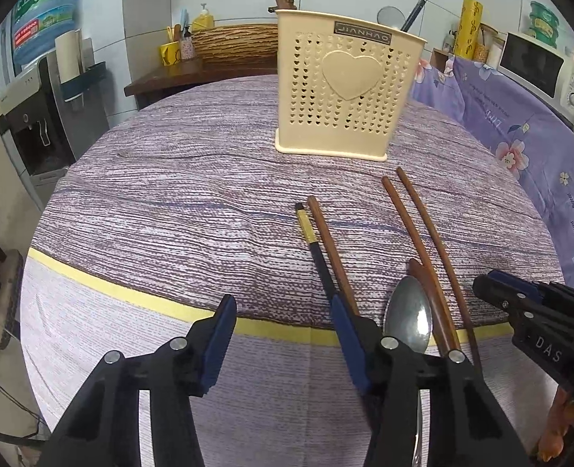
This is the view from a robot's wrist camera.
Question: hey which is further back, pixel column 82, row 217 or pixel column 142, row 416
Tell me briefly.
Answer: The farther one is pixel column 82, row 217.

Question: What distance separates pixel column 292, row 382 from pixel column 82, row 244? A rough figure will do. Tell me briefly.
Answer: ~21 centimetres

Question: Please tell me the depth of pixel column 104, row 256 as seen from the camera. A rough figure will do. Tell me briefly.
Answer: Somewhere near 15 centimetres.

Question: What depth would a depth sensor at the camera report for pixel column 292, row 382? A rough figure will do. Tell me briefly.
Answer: Its depth is about 11 centimetres.

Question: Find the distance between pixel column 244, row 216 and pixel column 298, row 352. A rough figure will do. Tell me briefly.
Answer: Best guess: 11 centimetres.

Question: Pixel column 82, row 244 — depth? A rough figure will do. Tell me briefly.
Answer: 16 centimetres.

